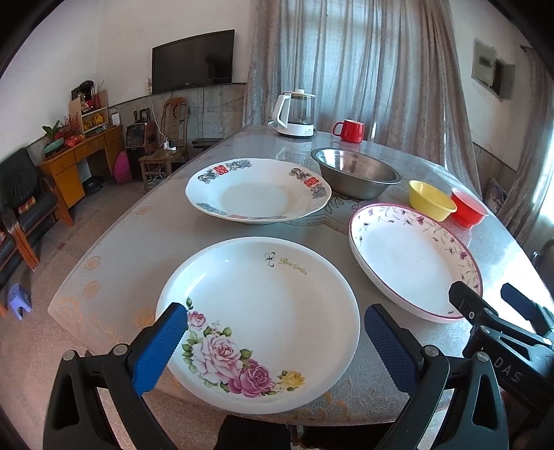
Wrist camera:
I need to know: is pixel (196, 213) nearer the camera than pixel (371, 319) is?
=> No
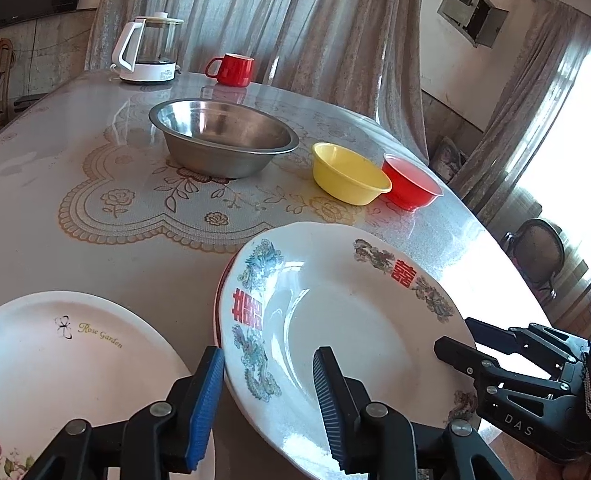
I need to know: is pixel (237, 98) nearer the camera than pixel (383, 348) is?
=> No
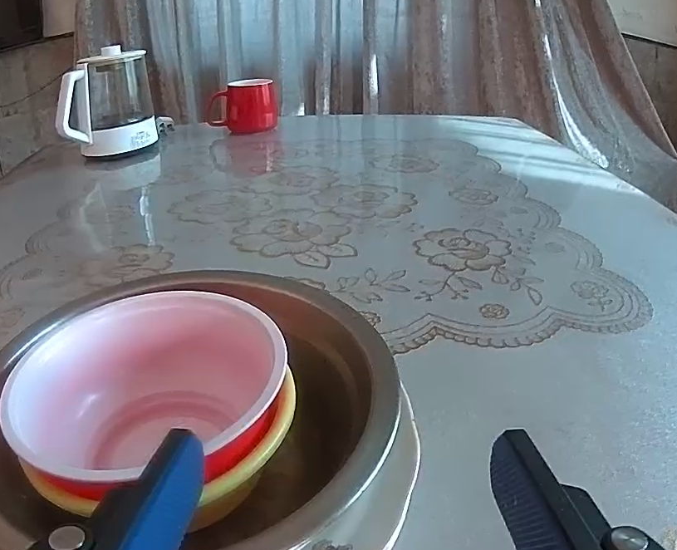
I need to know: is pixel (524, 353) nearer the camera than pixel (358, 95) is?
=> Yes
